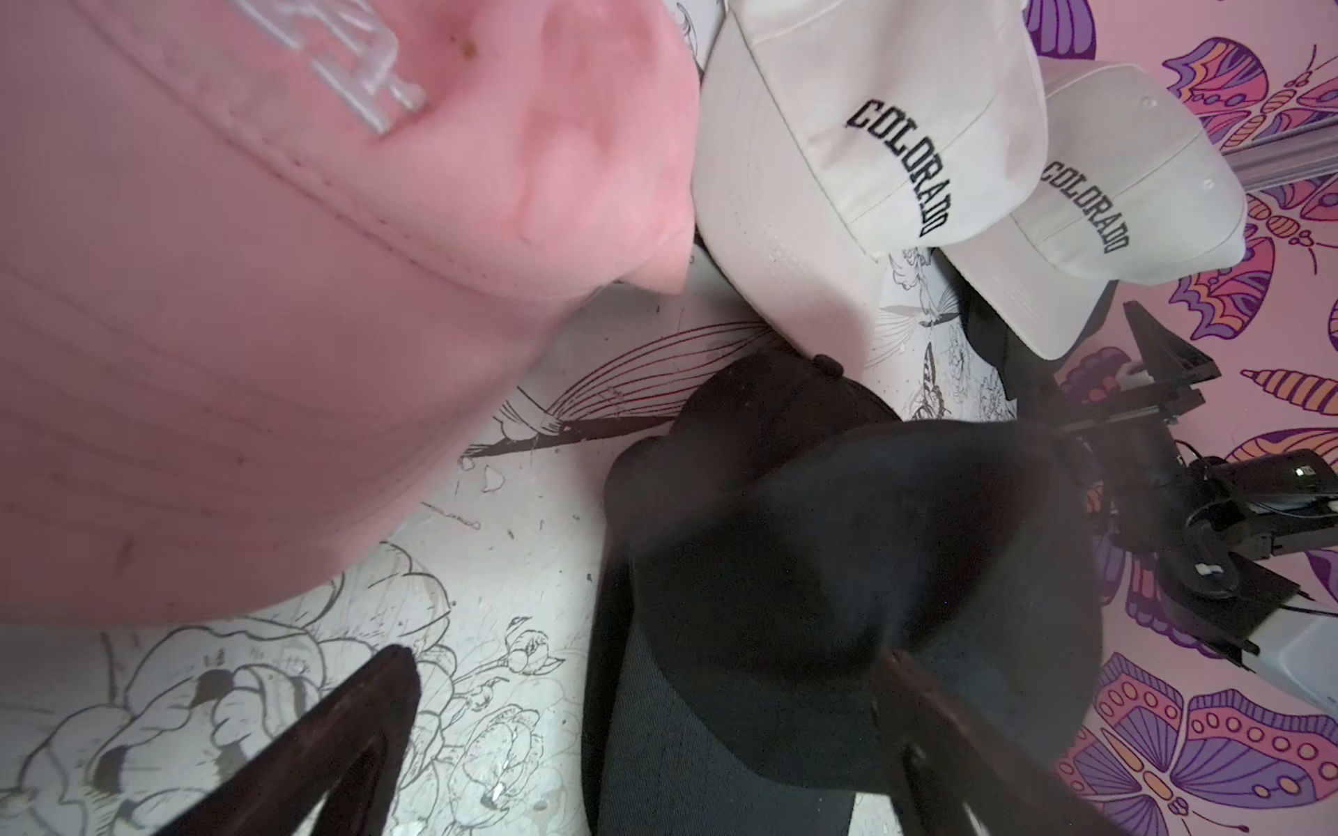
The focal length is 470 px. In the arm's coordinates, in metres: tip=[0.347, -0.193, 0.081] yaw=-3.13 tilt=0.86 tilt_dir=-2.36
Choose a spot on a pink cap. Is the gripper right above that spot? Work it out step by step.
Pink cap: pixel (323, 201)
Where the gripper would land: (505, 595)
Gap right in the image ≈ -0.057 m
Gap up in the image ≈ 0.082 m
Image right, in the arm's axes = (cos(yaw), sin(yaw)) = (cos(-3.13), sin(-3.13)) = (-1.000, -0.012)
Image up, in the arm's axes = (-sin(yaw), cos(yaw)) = (0.012, -1.000)
Move = gap right · image right + gap up · image up = -0.057 · (-1.000, -0.012) + 0.082 · (0.012, -1.000) = (0.058, -0.081) m
Target = tip + move = (0.347, -0.193) + (0.058, -0.081) = (0.405, -0.274) m
Length of the move = √(0.058² + (-0.081)²) = 0.100 m
Lined up (within 0.02 m)? 0.100 ≥ 0.02, so no
